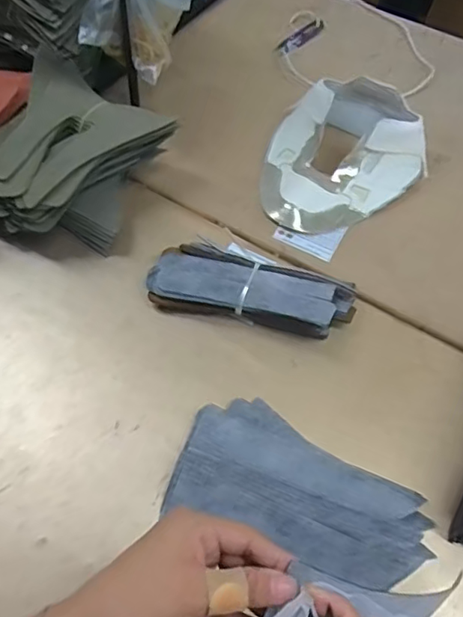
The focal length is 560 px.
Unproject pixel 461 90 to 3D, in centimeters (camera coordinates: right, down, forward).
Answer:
(32.1, -30.4, 79.2)

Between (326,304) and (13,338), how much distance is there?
0.311 m

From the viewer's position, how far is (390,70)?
81.1cm

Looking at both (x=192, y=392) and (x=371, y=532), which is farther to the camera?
(x=192, y=392)

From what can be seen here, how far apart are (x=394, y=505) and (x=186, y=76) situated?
0.621 metres

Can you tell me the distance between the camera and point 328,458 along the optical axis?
499mm

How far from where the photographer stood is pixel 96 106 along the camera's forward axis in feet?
2.030

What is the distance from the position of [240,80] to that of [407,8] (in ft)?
4.683

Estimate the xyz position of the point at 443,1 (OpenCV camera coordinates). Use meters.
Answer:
(0.693, -1.008, 1.859)

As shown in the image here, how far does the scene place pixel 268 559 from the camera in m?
0.327

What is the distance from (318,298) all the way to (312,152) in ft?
0.720

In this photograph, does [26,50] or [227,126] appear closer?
[26,50]

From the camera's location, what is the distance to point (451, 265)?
643 millimetres

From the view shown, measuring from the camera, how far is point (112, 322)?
57.7 centimetres

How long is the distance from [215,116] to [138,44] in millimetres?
172

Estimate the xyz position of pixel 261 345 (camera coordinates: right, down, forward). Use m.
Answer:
(0.031, 0.038, 0.571)

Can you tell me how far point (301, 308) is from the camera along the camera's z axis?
0.544 m

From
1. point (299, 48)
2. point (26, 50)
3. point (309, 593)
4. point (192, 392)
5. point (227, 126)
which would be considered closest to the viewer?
point (309, 593)

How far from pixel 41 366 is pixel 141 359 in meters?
0.096

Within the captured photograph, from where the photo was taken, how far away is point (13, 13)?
0.632m

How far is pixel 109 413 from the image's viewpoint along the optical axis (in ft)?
1.723

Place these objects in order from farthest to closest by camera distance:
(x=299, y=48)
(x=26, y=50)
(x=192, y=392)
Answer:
(x=299, y=48) > (x=26, y=50) > (x=192, y=392)

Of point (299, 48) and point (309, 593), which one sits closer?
point (309, 593)
